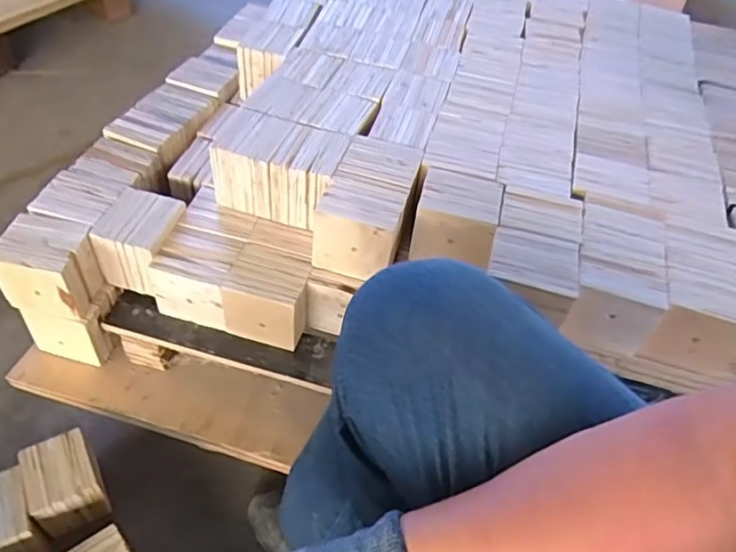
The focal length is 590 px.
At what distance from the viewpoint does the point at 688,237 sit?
0.673 metres

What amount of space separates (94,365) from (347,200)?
0.411 metres

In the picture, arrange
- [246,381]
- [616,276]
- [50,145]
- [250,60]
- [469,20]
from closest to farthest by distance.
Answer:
[616,276], [246,381], [250,60], [469,20], [50,145]

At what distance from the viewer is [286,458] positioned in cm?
71.9

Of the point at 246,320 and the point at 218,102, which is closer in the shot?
the point at 246,320

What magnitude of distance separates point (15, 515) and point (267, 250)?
0.443 metres

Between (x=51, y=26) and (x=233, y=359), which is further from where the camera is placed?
(x=51, y=26)

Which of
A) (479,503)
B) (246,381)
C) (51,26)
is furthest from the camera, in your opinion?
(51,26)

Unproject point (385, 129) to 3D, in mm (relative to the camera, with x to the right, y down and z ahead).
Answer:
(23, -190, 770)

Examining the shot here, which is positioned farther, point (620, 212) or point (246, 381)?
point (246, 381)

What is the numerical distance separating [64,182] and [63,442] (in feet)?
1.109

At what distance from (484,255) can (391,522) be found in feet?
1.222

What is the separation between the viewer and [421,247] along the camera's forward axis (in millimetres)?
705

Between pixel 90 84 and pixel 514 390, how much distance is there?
1520 mm

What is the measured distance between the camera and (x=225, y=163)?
0.716 metres

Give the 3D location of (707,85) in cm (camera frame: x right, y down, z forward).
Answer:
(51.8, -29.0, 90.4)

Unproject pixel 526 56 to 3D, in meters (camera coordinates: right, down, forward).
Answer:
(0.243, -0.337, 0.911)

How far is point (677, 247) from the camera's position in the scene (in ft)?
2.171

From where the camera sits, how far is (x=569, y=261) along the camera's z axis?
630 millimetres

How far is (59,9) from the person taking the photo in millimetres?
1473

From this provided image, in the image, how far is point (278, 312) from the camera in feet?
2.274

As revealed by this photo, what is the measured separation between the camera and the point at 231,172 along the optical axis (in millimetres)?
723

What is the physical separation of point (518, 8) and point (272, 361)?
2.414 ft
